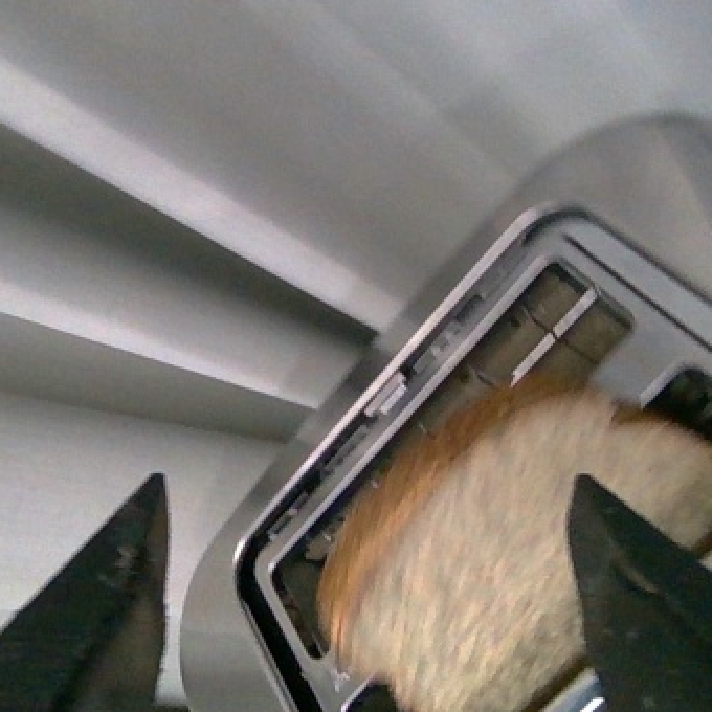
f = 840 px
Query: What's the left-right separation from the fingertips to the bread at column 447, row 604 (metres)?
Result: Close to 0.033 metres to the right.
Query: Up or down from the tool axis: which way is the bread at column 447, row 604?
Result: Shift down.
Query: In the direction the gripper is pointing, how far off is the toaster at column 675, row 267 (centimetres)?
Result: 11.9 centimetres in the pointing direction.
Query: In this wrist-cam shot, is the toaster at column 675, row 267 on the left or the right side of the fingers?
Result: Should be right.
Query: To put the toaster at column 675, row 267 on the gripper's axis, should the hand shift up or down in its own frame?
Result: Move the gripper down.
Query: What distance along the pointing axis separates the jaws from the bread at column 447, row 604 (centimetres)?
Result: 6.9 centimetres more.
